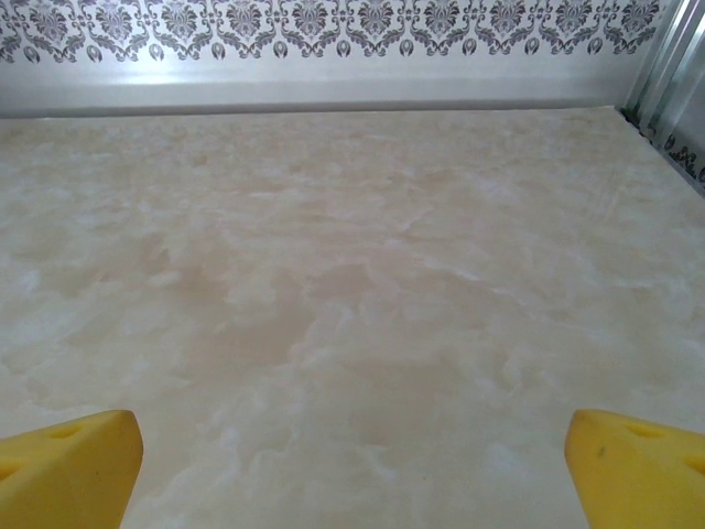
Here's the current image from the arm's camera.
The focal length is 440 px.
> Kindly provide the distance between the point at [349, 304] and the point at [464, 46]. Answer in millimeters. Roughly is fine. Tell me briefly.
Around 306 millimetres, point to point.
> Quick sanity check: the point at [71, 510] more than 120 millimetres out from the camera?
No
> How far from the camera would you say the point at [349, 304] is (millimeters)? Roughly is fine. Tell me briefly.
Approximately 238 millimetres.
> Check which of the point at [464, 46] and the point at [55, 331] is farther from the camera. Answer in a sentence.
The point at [464, 46] is further away.
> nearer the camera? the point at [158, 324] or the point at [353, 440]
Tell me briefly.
The point at [353, 440], it seems.
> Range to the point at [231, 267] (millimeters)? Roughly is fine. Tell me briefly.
260 millimetres or so.
